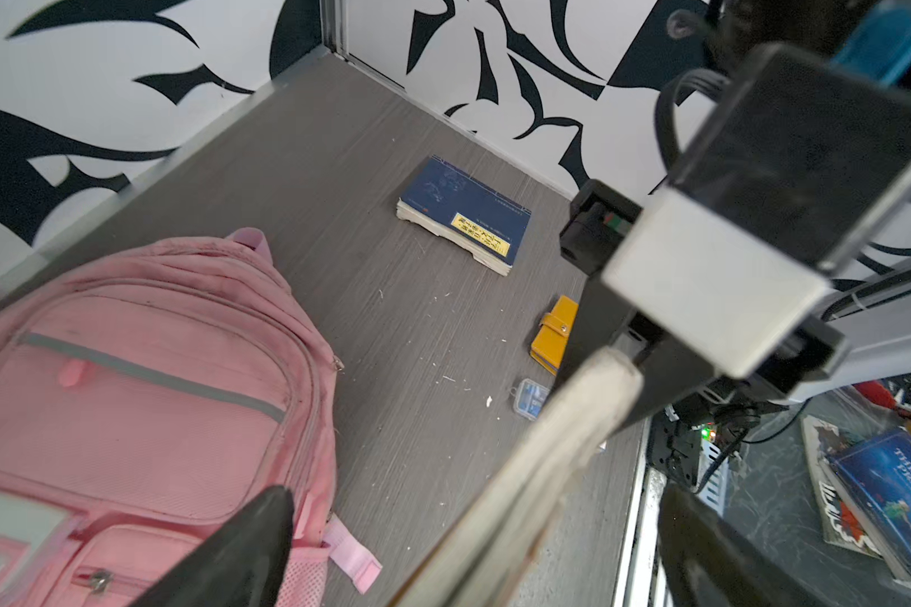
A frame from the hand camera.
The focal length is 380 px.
<question>If a cloth is pulled across the picture starting from the left edge, which gets covered first: the wallet near (555, 326) or the grey reflective strip near (156, 377)? Return JSON.</question>
<answer>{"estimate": "the grey reflective strip"}</answer>
<question>Suppose the wallet near (555, 326) stays put and the gripper edges left from the camera's view. Does the gap between them shrink? Return JSON.</question>
<answer>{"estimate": "no"}</answer>
<question>Suppose the image is cut down the middle and the two halves trade places. Would the grey reflective strip near (156, 377) then sit in the right-hand half? Return JSON.</question>
<answer>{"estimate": "yes"}</answer>
